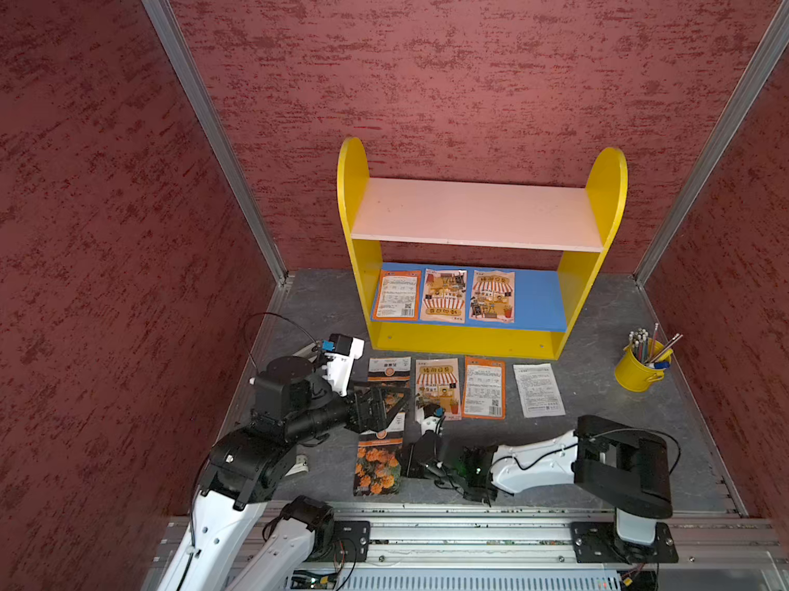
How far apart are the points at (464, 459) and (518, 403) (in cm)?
33.2
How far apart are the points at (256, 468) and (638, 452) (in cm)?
47.7
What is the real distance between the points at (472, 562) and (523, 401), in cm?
36.7
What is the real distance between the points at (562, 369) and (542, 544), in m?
0.419
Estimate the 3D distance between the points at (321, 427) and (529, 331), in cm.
67.7
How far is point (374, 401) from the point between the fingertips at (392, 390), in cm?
8.4
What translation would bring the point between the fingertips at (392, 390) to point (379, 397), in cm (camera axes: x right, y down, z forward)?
-0.5, -1.1, -10.0
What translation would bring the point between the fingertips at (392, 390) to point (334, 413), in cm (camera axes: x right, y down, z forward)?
-7.0, 1.2, -10.4
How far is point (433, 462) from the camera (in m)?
0.635
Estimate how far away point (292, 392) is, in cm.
47.8
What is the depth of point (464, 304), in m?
0.966
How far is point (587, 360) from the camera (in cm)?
103.5
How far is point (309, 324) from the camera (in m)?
1.109
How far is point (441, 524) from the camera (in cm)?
78.7
